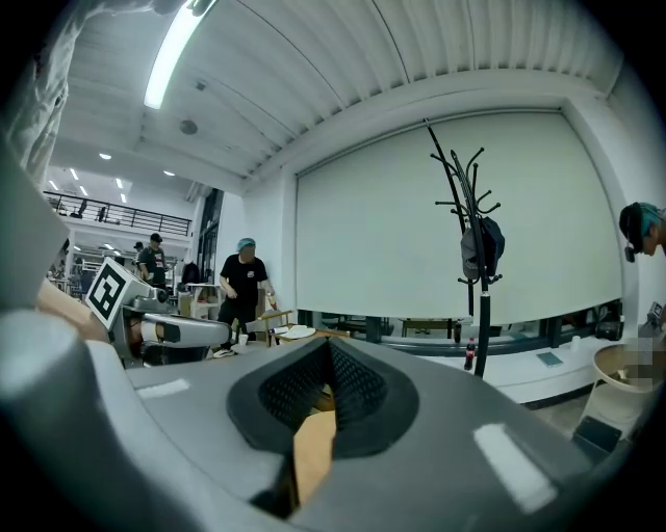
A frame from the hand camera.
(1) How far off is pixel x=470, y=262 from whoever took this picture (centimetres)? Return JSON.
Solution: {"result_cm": 63.7}
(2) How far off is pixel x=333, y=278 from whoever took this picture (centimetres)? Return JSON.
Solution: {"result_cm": 161.9}
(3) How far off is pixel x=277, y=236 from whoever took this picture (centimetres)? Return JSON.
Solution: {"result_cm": 187.9}
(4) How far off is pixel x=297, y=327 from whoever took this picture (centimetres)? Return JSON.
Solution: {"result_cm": 125.0}
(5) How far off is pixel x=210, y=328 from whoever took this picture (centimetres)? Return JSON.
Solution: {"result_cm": 14.4}
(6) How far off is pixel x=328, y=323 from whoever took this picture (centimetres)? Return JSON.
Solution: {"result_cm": 228.1}
